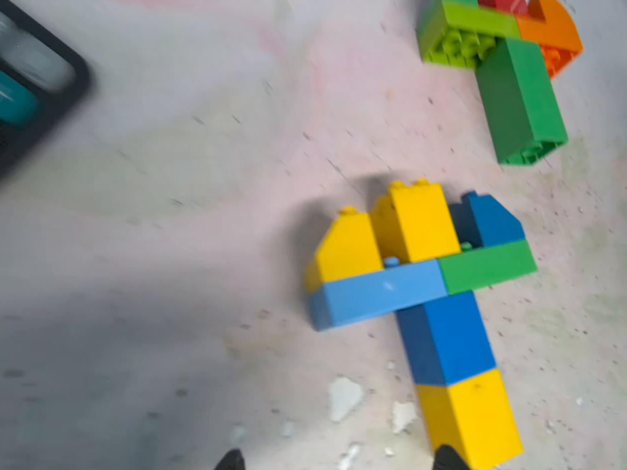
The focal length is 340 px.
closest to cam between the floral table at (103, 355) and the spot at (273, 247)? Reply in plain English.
Of the floral table at (103, 355) and the spot at (273, 247), the camera is closer to the floral table at (103, 355).
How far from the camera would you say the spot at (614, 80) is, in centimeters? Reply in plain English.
The spot at (614, 80) is at a depth of 31.0 centimeters.
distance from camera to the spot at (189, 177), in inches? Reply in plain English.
From the viewpoint of this photo, the spot at (189, 177) is 7.2 inches away.
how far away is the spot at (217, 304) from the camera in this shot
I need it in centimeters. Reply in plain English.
The distance between the lens and the spot at (217, 304) is 16.6 centimeters.
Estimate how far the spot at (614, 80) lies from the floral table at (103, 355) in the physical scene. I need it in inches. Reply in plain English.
Measured point to point, the floral table at (103, 355) and the spot at (614, 80) are 17.7 inches apart.
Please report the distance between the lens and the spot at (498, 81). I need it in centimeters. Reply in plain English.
Looking through the camera, the spot at (498, 81) is about 23.8 centimeters away.
